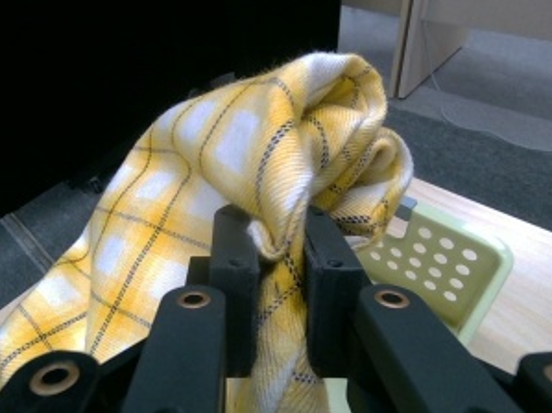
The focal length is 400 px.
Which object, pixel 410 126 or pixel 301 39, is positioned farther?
pixel 410 126

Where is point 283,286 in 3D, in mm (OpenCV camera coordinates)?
(1, 16, 82)

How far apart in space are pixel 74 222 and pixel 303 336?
138.4 cm

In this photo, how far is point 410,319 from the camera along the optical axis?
0.219 feet

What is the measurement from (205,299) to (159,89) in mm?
1491

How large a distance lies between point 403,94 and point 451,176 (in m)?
0.494

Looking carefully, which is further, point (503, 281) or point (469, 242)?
point (469, 242)

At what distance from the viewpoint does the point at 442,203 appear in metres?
0.400

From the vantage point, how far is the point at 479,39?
211.4 centimetres

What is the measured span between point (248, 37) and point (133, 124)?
512 mm

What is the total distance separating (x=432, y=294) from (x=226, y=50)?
56.46 inches

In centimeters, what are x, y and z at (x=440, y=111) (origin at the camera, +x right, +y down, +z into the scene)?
(66.1, -38.8, 171.9)

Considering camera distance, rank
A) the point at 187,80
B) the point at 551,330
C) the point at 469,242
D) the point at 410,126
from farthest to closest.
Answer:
1. the point at 410,126
2. the point at 187,80
3. the point at 551,330
4. the point at 469,242

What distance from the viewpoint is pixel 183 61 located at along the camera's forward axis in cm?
145.3

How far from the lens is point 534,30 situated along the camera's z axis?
1309 mm

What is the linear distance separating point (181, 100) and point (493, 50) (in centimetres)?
151.0

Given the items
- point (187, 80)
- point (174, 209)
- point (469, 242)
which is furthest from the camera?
point (187, 80)

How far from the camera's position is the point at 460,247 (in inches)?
10.80

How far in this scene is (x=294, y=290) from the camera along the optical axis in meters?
0.082

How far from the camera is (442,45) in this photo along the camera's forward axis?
1.834 meters

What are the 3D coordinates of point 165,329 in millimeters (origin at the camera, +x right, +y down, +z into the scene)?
(-17, 19, 59)

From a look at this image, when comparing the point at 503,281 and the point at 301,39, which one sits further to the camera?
the point at 301,39

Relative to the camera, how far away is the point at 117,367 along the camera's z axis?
0.058 metres
